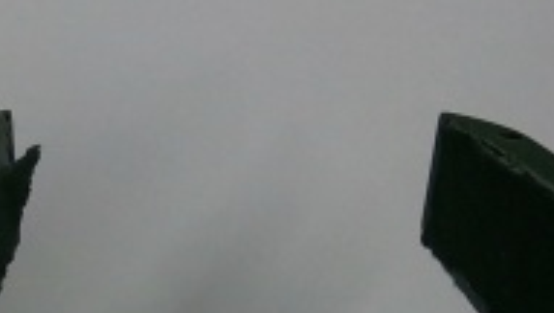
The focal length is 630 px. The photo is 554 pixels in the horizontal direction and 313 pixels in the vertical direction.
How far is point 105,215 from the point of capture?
7.49 inches

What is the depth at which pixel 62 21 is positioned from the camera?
227 mm

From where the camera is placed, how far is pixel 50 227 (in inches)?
7.25

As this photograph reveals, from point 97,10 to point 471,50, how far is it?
0.15m

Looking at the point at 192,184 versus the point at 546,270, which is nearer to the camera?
the point at 546,270

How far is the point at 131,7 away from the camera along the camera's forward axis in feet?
0.78

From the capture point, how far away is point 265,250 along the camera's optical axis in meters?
0.20

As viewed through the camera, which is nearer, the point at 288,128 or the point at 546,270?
the point at 546,270

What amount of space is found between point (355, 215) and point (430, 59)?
0.08 metres

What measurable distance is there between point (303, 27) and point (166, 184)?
3.58 inches

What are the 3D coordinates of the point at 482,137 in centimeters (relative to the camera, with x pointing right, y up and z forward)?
(2.8, 0.3, 9.3)

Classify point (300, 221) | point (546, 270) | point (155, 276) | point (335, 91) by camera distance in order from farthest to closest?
1. point (335, 91)
2. point (300, 221)
3. point (155, 276)
4. point (546, 270)

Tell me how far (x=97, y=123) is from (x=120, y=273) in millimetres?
54

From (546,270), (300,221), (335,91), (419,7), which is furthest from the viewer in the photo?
(419,7)

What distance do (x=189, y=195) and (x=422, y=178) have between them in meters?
0.08

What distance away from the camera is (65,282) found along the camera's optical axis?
0.579ft

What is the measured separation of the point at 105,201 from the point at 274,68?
8.3 centimetres

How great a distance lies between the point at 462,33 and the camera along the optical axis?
0.27m

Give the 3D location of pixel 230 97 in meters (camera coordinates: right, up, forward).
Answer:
(-0.017, 0.021, 0.226)

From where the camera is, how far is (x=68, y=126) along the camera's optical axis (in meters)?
0.20

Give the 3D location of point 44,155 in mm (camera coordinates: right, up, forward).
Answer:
(-75, 0, 196)

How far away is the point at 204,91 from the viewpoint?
22.4 cm
